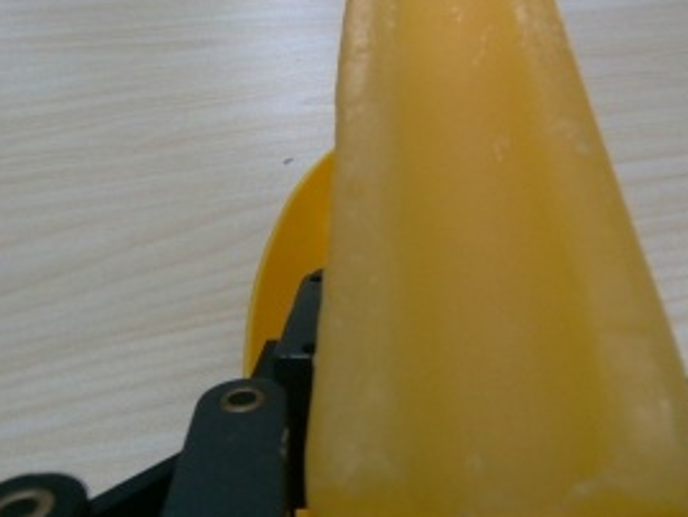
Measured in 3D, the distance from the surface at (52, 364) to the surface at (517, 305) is 16.5 cm.
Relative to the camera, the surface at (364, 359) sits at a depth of 6.6 cm.
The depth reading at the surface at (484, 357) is 6.4 cm.
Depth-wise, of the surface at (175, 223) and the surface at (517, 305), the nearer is the surface at (517, 305).
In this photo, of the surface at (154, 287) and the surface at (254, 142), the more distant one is the surface at (254, 142).
